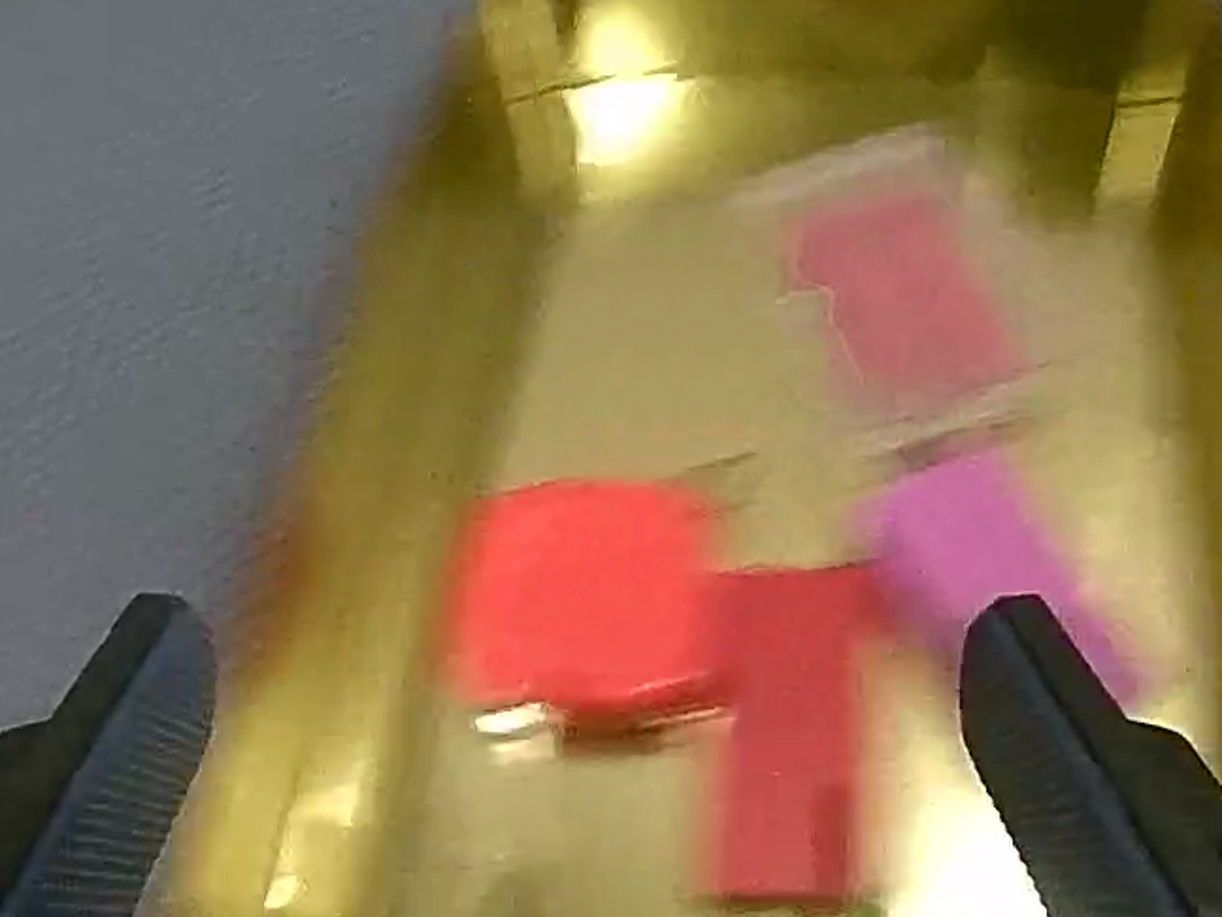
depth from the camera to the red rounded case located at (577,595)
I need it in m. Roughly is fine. 0.19
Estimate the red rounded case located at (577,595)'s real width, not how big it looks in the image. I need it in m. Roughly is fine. 0.05
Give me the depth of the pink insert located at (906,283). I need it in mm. 226
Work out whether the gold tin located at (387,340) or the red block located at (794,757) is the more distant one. gold tin
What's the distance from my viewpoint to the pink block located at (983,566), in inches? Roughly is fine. 7
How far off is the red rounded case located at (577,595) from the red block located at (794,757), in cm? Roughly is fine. 5
